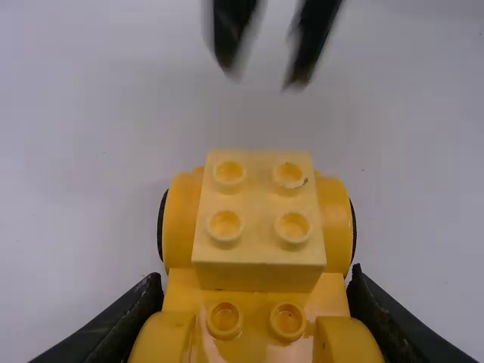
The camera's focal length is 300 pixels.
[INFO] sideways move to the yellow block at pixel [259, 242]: Right: 0.2 cm
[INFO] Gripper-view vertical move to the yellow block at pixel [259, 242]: Up
